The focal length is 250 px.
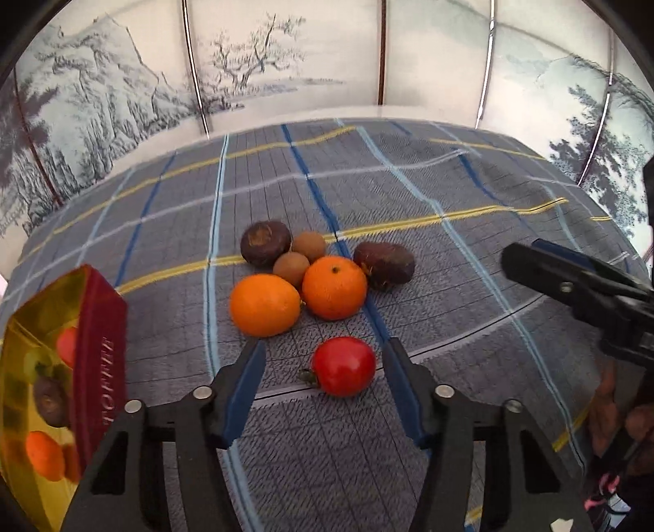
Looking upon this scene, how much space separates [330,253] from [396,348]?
109 mm

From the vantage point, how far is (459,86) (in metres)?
0.600

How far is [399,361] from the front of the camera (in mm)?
84

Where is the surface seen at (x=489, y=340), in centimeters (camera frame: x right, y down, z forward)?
(11.0, 4.1, 13.9)

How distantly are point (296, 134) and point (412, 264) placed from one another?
31.3 cm

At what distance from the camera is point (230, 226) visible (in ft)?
0.701

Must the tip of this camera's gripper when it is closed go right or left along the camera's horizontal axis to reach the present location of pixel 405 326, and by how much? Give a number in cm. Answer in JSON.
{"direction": "right", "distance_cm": 5.0}

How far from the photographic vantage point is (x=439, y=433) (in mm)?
52

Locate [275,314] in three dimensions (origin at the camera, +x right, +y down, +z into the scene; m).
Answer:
(-0.027, 0.019, 0.132)

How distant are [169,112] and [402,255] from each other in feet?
2.105

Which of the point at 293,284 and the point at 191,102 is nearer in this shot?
the point at 293,284

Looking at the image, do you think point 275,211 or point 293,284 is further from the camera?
point 275,211

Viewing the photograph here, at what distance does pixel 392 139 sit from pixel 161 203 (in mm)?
316

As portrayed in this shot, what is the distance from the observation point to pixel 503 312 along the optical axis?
15.2cm

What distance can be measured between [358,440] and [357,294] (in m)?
0.081

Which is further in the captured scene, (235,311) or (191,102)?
(191,102)

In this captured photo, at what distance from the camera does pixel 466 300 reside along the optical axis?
0.160 m

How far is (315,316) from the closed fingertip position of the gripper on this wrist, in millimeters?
28

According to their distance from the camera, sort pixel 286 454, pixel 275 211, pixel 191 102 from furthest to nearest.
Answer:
pixel 191 102, pixel 275 211, pixel 286 454

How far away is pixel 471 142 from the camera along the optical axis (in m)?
0.377

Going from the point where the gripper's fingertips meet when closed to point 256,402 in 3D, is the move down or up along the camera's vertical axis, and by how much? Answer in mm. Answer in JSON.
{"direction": "down", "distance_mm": 32}

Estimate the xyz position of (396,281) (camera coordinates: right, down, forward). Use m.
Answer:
(0.044, 0.002, 0.151)

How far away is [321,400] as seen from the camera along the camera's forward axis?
0.403ft

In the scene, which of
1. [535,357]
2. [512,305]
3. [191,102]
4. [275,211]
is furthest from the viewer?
[191,102]

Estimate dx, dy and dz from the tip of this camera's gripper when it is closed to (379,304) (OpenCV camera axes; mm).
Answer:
(35, -18, 29)

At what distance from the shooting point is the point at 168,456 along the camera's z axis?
0.097m

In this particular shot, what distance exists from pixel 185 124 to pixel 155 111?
9.5 centimetres
